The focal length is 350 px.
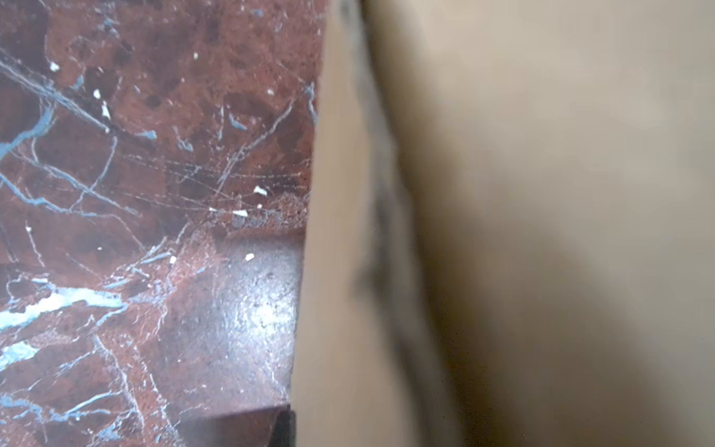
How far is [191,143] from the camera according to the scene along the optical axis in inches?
4.85

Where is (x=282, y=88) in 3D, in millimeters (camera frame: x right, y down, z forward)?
(-28, -45, 124)

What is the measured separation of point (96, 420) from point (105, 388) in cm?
1.8

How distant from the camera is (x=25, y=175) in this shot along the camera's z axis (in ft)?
0.378

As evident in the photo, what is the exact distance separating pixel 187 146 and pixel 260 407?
113mm

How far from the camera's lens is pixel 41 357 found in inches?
5.27

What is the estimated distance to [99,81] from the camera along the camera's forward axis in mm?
112

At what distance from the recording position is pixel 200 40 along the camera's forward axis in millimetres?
116

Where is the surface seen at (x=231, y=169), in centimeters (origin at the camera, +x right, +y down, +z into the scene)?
(-4.8, -1.9, 12.8)

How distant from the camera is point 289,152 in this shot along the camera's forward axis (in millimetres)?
130

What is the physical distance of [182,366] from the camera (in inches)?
5.74

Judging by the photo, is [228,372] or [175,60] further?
[228,372]

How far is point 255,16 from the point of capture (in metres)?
0.117

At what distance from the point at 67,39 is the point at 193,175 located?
0.058m

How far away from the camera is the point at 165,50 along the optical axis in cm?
11.4

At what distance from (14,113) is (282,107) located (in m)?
0.096

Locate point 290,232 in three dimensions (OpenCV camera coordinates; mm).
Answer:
(-27, 3, 138)

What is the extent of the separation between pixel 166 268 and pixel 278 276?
46 millimetres

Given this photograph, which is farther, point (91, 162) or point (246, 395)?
point (246, 395)

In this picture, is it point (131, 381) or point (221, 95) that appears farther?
point (131, 381)

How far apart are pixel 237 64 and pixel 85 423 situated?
0.163 m
